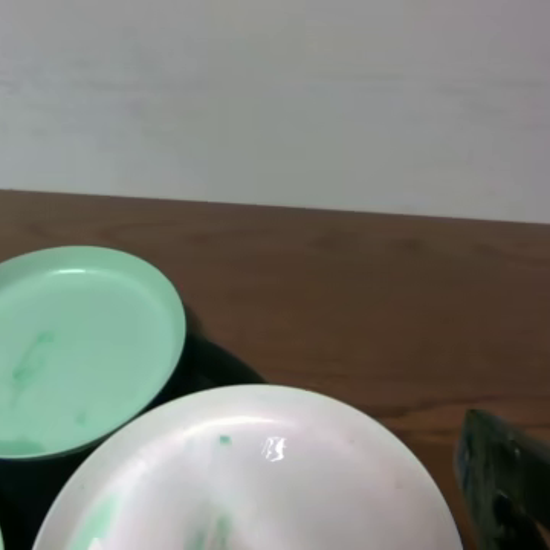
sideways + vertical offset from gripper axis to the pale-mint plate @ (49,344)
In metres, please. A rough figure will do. left 0.11 metres; down 0.12 metres
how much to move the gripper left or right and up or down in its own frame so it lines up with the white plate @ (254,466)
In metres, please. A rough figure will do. right 0.03 metres; down 0.14 metres
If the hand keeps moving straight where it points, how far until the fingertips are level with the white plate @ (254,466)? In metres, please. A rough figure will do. 0.13 metres
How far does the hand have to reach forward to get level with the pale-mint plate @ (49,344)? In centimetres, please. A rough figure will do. 22 centimetres
